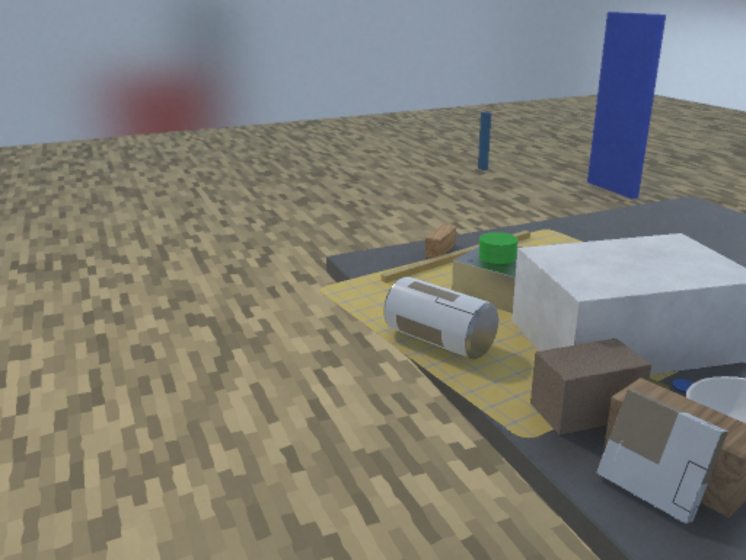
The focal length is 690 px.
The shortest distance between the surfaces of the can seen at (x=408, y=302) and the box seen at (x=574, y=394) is 9 cm.
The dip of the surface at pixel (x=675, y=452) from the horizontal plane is 66°.
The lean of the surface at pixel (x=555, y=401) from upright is 1°.
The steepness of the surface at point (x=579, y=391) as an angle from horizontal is 90°.
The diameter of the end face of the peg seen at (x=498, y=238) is 5 cm.
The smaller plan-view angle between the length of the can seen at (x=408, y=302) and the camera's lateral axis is 40°.
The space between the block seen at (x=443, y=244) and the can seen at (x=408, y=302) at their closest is 20 cm.
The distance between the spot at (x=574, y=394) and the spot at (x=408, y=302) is 23 cm.
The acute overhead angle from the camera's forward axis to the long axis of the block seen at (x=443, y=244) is 28°.
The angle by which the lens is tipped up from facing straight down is 66°.
